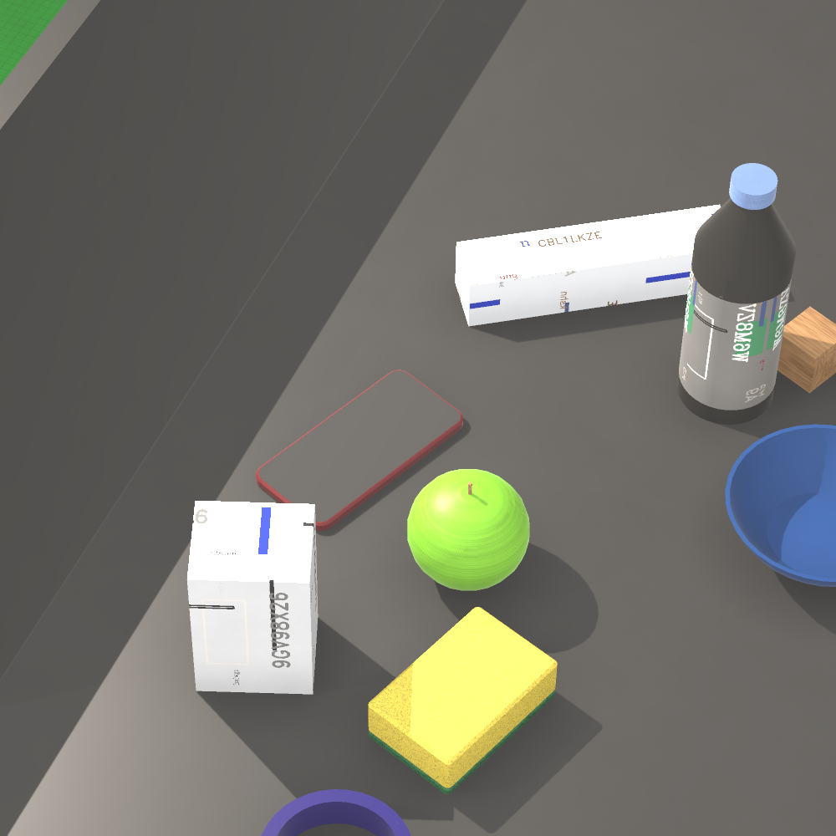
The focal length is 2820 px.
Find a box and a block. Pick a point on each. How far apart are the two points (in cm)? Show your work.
Box: pixel (253, 597), depth ≈ 171.4 cm
Block: pixel (808, 349), depth ≈ 194.3 cm
Difference in the image plane ≈ 40.0 cm
Depth difference = 194.3 − 171.4 = 22.9 cm
Total distance = √(difference in the image plane² + depth difference²) = √(40.0² + 22.9²) = 46.1 cm
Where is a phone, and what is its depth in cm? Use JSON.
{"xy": [360, 448], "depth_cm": 191.4}
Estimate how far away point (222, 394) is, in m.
1.957
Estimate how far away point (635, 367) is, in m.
1.978
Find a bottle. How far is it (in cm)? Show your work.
Pixel: (736, 303)
Edge pixels: (689, 286), (787, 301)
Size in the image = √((787 − 689)² + (301 − 286)²) = 99 px
Physical size ≈ 6.6 cm
Depth = focal length × physical size ÷ size in the image = 2820 × 6.6 ÷ 99 = 188.0 cm
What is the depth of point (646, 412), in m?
1.950
